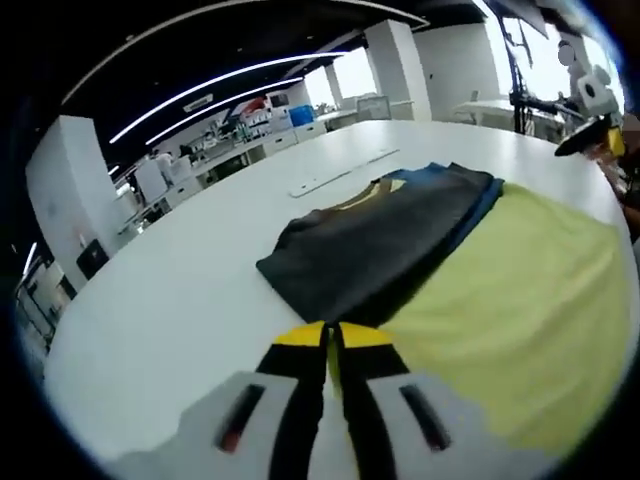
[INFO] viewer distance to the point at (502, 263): 14.1 cm
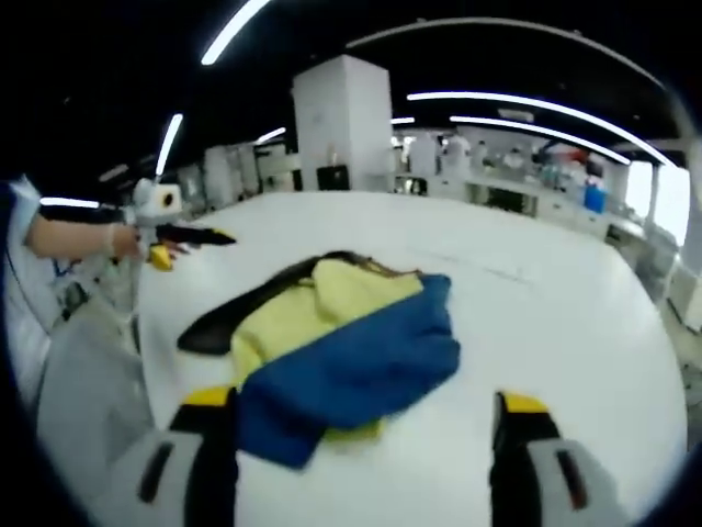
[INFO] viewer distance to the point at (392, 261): 46.0 cm
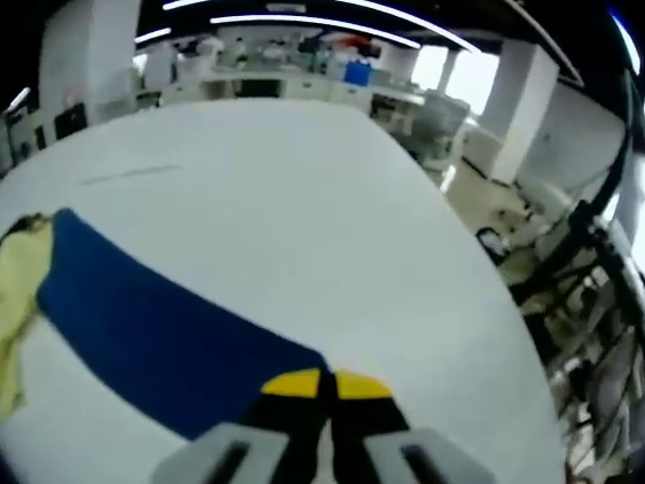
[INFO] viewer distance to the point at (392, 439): 5.0 cm
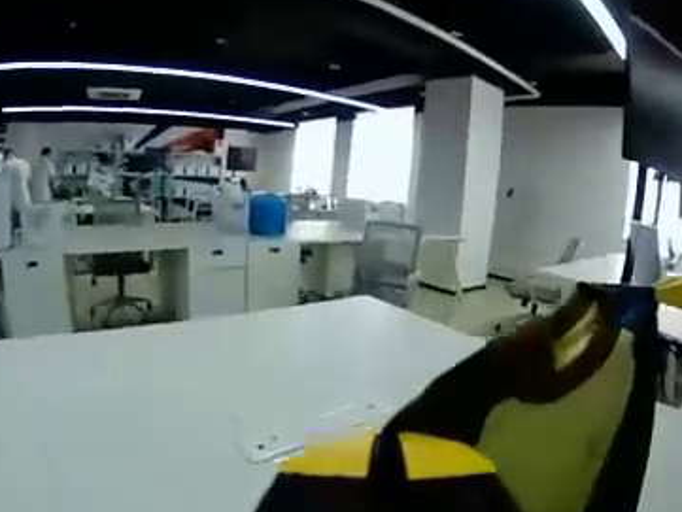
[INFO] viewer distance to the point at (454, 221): 441.5 cm
